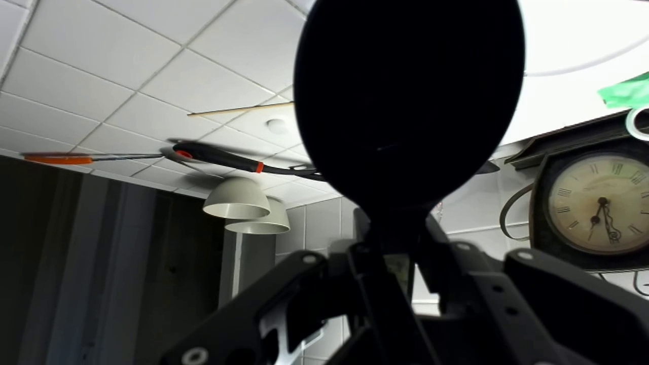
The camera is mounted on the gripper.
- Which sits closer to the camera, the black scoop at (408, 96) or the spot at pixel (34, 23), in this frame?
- the black scoop at (408, 96)
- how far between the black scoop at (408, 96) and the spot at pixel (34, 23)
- 34.5 cm
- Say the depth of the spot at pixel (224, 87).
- 41.9 cm
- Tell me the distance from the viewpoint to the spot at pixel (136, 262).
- 163.4 cm
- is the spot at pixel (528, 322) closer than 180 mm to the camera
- yes
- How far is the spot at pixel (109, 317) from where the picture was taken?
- 151.3 cm
